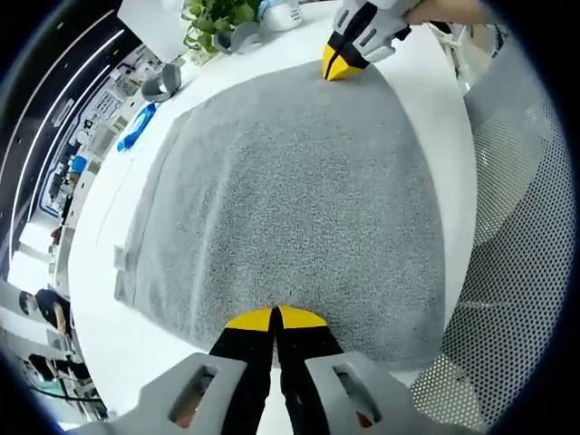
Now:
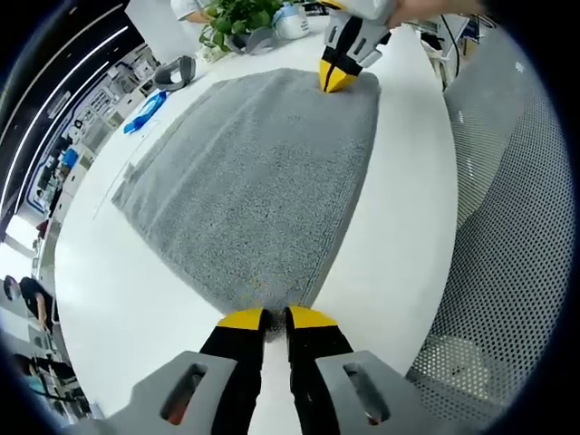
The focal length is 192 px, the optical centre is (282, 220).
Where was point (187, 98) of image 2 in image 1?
[171, 113]
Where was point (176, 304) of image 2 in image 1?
[166, 356]
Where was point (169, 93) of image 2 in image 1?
[158, 105]
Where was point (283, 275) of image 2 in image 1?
hidden
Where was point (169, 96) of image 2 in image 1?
[159, 108]
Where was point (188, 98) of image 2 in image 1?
[172, 113]
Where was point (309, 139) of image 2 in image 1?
[280, 189]
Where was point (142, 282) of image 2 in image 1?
[139, 328]
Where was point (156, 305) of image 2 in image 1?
[151, 351]
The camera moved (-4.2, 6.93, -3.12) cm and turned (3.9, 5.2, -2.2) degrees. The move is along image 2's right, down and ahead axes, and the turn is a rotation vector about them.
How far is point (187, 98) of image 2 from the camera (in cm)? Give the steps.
In image 1: (171, 113)
Lens distortion: too large to triangulate
Estimated depth ≈ 37.1 cm
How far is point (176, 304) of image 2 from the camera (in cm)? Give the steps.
In image 1: (166, 356)
Lens distortion: too large to triangulate
Estimated depth ≈ 14.6 cm
